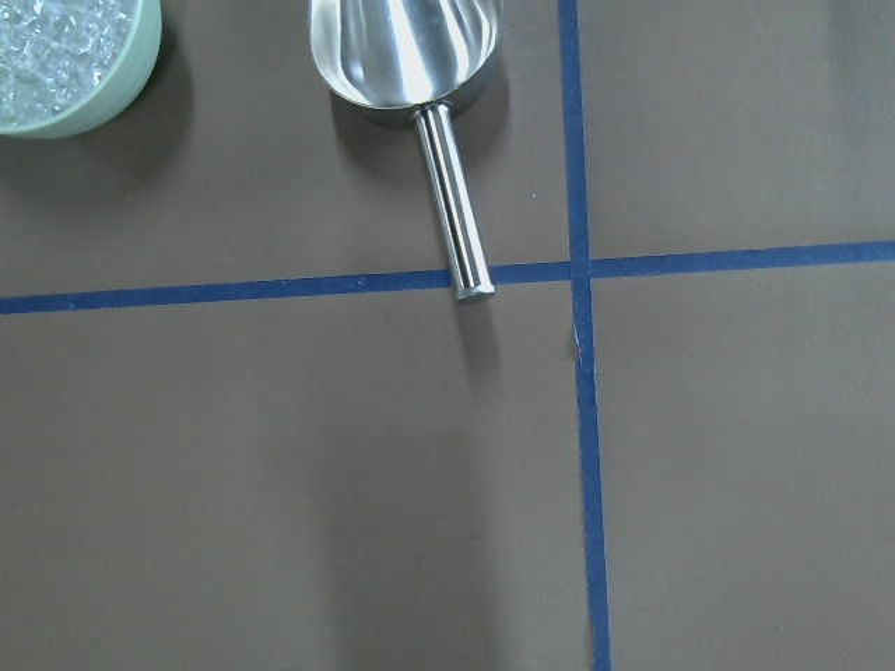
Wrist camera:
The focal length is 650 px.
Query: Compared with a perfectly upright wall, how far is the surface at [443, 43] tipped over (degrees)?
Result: 84 deg
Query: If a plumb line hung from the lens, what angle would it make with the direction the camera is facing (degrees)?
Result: 7 deg
